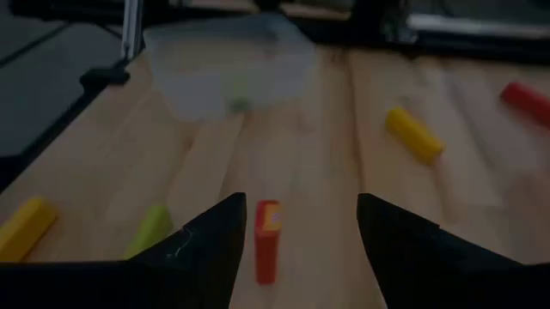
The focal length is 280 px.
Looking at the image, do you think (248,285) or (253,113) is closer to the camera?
(248,285)

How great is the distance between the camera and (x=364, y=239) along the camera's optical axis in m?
0.099

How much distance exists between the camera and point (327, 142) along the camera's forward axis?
316 millimetres

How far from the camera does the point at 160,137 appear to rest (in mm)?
310

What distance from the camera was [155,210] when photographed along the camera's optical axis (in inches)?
8.77

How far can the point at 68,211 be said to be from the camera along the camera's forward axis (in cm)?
24.3

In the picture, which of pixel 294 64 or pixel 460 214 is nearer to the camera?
pixel 460 214

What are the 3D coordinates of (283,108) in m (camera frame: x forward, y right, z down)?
(0.355, 0.007, -0.060)

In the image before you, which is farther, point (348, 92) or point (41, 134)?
point (348, 92)

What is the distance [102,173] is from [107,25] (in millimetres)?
371

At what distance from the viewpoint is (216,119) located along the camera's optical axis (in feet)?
1.099

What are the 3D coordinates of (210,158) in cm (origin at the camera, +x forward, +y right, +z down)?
(29.3, -7.0, 0.3)

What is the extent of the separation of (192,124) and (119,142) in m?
0.081

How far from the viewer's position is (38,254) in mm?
216

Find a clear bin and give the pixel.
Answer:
(229, 63)

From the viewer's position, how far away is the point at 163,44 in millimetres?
350

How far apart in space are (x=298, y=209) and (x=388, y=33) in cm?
37.1

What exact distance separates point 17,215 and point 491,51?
0.647 meters
